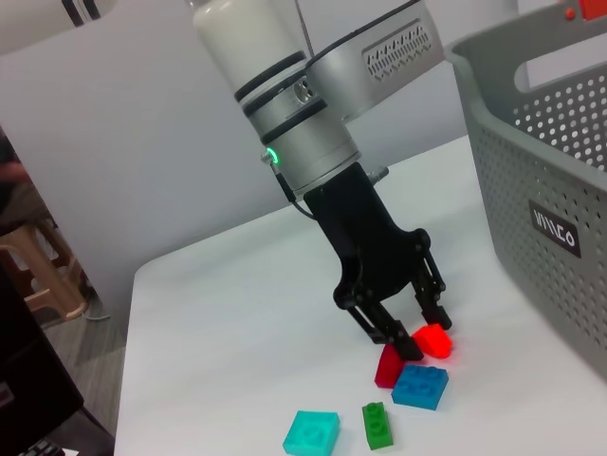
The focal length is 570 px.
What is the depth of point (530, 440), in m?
0.354
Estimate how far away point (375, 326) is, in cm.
42.6
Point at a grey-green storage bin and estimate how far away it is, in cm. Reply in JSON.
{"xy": [538, 142], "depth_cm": 34.5}
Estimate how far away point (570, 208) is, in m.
0.328
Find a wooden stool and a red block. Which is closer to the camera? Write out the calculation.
Wooden stool: at (60, 294), depth ≈ 202.4 cm
Red block: at (432, 341), depth ≈ 43.5 cm
Compare the depths: 43.5 < 202.4
Closer to the camera: red block
